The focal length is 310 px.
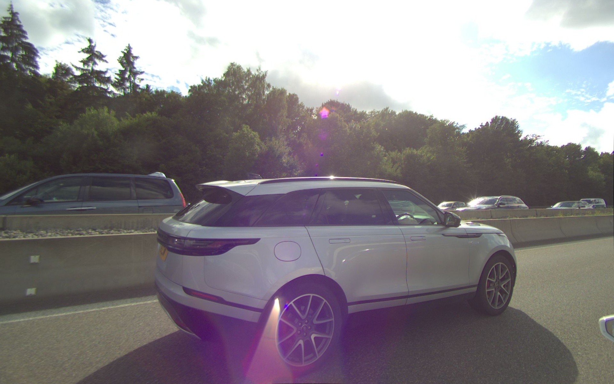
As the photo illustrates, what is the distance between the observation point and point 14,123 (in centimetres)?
4159

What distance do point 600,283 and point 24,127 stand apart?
65.8 meters

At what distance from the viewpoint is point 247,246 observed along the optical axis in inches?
92.6

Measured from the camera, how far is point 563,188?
7695cm

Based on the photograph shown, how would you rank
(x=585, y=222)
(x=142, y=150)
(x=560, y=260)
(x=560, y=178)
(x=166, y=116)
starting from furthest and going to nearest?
(x=560, y=178) → (x=166, y=116) → (x=142, y=150) → (x=585, y=222) → (x=560, y=260)

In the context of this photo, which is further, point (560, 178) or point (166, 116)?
point (560, 178)

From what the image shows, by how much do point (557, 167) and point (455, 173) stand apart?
40746 mm

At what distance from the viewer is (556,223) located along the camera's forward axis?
40.9ft

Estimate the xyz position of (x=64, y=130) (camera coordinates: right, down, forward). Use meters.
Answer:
(-27.88, -6.99, 35.91)

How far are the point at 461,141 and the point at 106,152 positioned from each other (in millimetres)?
59766

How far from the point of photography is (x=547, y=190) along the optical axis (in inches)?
2920

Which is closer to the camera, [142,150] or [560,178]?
[142,150]

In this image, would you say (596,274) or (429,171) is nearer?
(596,274)

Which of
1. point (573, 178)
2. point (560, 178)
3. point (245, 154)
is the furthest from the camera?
point (573, 178)

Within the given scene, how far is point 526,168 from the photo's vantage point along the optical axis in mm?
67677

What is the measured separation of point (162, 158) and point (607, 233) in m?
42.5

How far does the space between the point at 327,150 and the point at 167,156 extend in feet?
70.6

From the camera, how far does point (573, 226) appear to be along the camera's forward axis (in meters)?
13.1

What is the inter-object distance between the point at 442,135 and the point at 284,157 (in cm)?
3472

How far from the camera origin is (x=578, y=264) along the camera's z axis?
7118mm

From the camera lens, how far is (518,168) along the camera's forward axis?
2727 inches

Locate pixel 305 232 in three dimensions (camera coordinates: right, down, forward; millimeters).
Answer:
(-30, 308, 2676)

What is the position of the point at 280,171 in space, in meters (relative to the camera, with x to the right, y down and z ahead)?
(-3.69, -2.88, 40.75)
